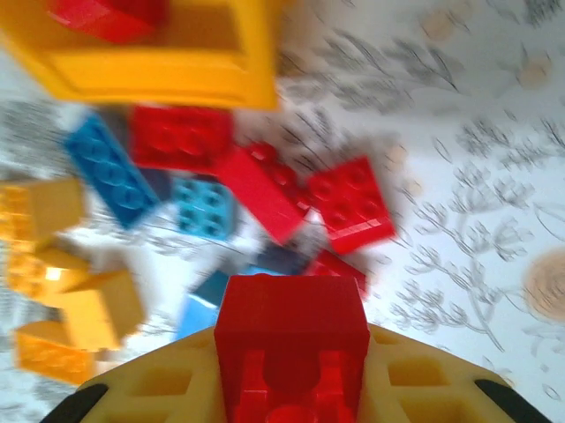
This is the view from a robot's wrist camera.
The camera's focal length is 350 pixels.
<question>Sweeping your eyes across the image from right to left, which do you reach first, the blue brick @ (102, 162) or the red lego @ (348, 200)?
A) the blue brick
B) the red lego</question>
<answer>B</answer>
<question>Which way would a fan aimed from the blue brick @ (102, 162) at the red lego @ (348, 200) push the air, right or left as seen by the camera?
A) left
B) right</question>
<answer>B</answer>
